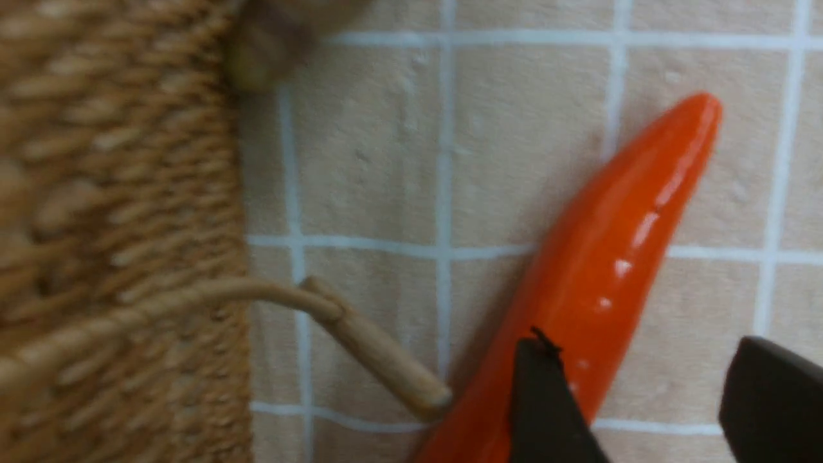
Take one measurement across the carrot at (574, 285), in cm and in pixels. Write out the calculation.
Physical size ≈ 2.5 cm
Opposite edges: (533, 260), (637, 323)
Size in pixels = √((637 - 533)² + (323 - 260)²) = 122 px
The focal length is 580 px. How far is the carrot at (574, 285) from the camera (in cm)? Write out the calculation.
Depth = focal length × physical size / size in pixels = 580 × 2.5 / 122 = 11.9 cm
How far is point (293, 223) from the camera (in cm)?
14.7
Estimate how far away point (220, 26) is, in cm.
12.3
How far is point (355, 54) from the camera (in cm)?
13.6
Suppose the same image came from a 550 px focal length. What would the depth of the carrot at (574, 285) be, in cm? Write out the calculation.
Depth = focal length × physical size / size in pixels = 550 × 2.5 / 122 = 11.3 cm
